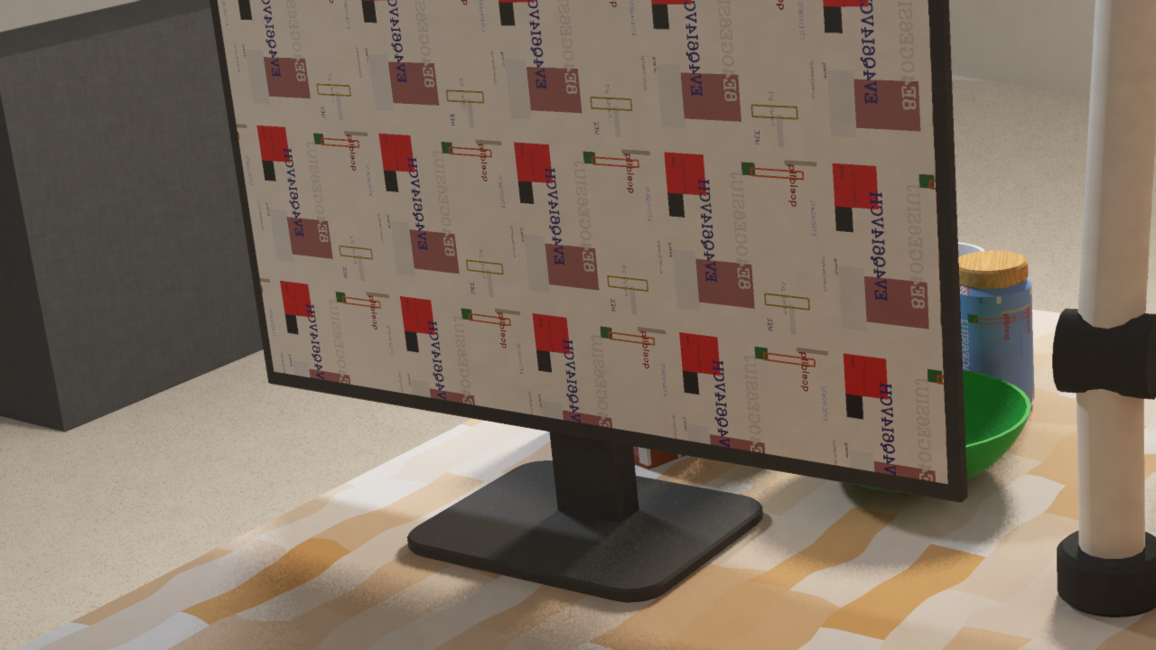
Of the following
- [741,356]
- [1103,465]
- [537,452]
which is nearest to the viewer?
[1103,465]

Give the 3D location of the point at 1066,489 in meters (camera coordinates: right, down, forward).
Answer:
(0.350, 0.118, 1.403)

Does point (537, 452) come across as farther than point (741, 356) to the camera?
Yes

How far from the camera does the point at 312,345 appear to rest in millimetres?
1516

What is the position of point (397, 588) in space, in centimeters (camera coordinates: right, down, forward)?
(-12.5, 18.2, 135.4)

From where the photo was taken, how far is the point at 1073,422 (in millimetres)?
1524

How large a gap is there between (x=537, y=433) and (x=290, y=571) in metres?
0.288

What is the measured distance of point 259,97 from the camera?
1.467m

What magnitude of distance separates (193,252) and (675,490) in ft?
9.794

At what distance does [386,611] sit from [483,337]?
0.700ft

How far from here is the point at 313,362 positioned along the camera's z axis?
4.991 feet

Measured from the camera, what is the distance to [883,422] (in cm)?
122.8

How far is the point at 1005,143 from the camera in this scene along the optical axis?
565.1 centimetres

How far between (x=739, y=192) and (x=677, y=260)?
7.1 centimetres

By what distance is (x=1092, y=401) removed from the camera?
3.892ft

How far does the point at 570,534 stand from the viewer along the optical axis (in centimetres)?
138.7

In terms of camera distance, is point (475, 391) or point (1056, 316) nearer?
point (475, 391)
